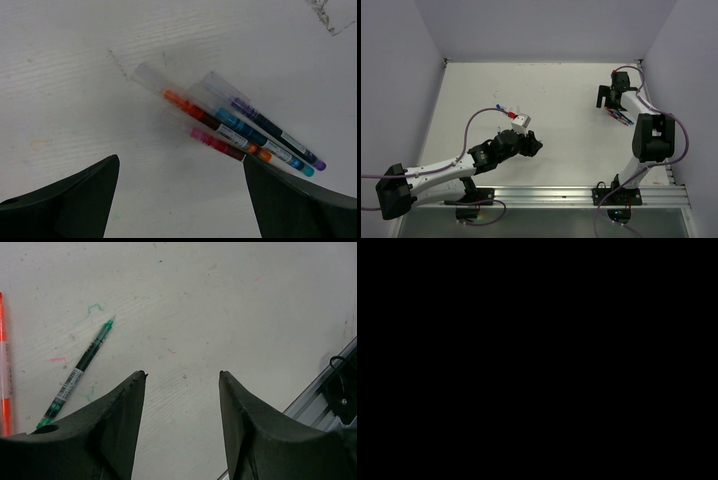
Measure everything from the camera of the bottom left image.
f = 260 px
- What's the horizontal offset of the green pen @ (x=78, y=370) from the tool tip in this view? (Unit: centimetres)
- Left by 10.8 centimetres
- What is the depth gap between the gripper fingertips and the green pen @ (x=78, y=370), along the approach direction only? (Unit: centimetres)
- 5.5 centimetres
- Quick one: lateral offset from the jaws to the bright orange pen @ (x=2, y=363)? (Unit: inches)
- Left by 6.4 inches
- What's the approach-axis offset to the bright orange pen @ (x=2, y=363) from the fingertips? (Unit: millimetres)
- 46 millimetres
